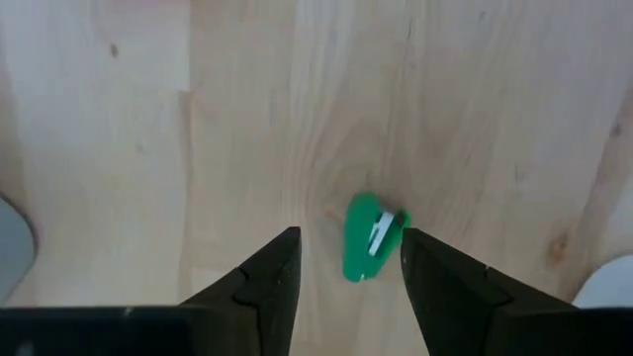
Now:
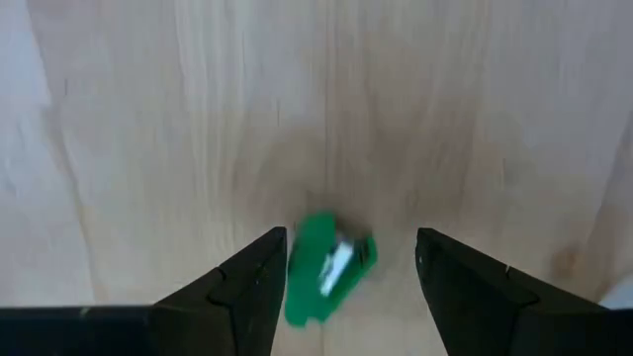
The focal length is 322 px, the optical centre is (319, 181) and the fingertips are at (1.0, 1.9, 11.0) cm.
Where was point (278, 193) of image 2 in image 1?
[345, 174]
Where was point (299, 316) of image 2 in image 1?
[354, 275]
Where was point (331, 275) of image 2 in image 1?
[377, 240]
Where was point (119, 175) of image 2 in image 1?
[226, 151]
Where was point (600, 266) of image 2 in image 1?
[585, 253]
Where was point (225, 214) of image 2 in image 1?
[302, 187]
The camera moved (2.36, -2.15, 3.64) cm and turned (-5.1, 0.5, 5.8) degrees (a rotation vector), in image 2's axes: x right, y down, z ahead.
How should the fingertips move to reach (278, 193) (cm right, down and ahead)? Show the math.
Same point in image 1: (345, 174)
Lens distortion: small
Without the rotation = (345, 174) rotated by (5.1, -0.5, -5.8) degrees = (340, 143)
Parallax in x = 340 - 278 = 62 px
Pixels from centre = 340 - 319 = 21 px
Depth = (focal length * move right - pixels from centre * move ahead) / parallax = (322 * 2.36 - 21 * 3.64) / 62 = (759.92 - 76.44) / 62 = 683.48 / 62 = 11.0 cm
Right of the camera = (x - centre x) * depth / focal length = (278 - 319) * 11.0 / 322 = -1.4 cm
Down from the camera = (y - centre y) * depth / focal length = (193 - 181) * 11.0 / 322 = 0.4 cm
From the fingertips = (right, down, depth) - fingertips = (-1.4, 0.4, 11.0) - (1.0, 1.9, 11.0) = (-2.4, -1.5, 0.0) cm
Between the fingers? maybe
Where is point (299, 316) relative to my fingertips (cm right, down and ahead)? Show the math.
Same point in image 1: (354, 275)
Lens distortion: small
Without the rotation = (354, 275) rotated by (5.1, -0.5, -5.8) degrees = (358, 241)
Parallax in y = 241 - 316 = -75 px
Pixels from centre = 241 - 181 = 60 px
Depth = (focal length * move down - pixels from centre * move ahead) / parallax = (322 * (-2.15) - 60 * 3.64) / (-75) = (-692.3 - 218.4) / (-75) = -910.7 / (-75) = 12.1 cm
Right of the camera = (x - centre x) * depth / focal length = (299 - 319) * 12.1 / 322 = -0.8 cm
Down from the camera = (y - centre y) * depth / focal length = (316 - 181) * 12.1 / 322 = 5.1 cm
From the fingertips = (right, down, depth) - fingertips = (-0.8, 5.1, 12.1) - (1.0, 1.9, 11.0) = (-1.8, 3.2, 1.1) cm
Between the fingers? no
